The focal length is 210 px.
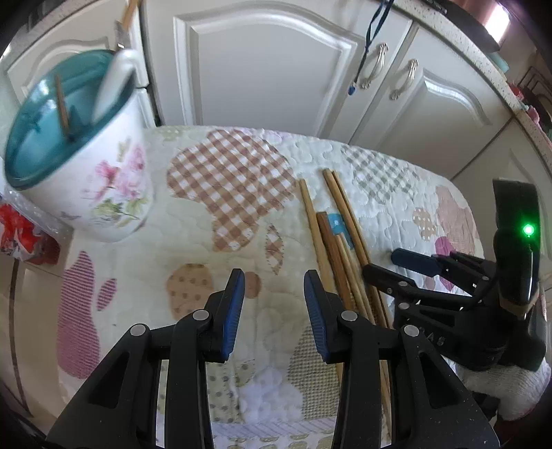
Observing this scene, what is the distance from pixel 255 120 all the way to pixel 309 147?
22.7 centimetres

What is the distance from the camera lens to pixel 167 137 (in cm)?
21.9

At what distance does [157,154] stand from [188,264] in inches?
5.34

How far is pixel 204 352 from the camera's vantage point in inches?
2.43

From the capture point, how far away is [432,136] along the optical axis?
398 millimetres

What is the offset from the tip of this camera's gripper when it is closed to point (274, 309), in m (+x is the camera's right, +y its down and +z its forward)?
(0.001, 0.032, 0.030)

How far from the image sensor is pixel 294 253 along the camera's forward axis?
184 millimetres

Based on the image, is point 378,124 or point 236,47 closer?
point 236,47

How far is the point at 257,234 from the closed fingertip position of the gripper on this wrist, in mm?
63

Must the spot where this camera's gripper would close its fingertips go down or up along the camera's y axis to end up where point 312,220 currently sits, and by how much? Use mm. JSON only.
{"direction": "up", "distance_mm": 39}

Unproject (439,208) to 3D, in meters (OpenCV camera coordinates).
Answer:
(0.251, -0.026, 0.248)

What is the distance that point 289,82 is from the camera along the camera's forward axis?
32.6 centimetres

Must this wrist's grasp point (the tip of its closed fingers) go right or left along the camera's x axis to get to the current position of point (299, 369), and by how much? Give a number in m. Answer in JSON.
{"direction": "right", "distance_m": 0.021}

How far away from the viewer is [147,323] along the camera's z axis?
13.7 cm

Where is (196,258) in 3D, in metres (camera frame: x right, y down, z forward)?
(-0.064, 0.027, 0.168)

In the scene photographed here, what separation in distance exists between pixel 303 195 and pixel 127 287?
187mm

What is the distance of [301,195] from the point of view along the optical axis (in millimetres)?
211

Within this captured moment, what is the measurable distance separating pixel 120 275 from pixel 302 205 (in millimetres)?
184

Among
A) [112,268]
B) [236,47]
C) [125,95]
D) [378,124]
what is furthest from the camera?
[378,124]

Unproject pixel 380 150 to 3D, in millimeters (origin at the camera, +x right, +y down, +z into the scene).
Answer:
(277, -194, 476)

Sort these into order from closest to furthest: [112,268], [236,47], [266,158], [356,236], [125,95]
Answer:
[125,95] < [112,268] < [356,236] < [266,158] < [236,47]

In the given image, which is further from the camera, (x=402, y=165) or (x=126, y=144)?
(x=402, y=165)

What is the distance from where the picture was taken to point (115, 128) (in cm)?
8.6

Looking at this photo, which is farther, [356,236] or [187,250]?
[356,236]

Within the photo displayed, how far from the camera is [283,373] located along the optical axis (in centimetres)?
13.8

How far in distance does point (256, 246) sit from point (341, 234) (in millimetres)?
81

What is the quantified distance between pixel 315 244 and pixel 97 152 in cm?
18.1
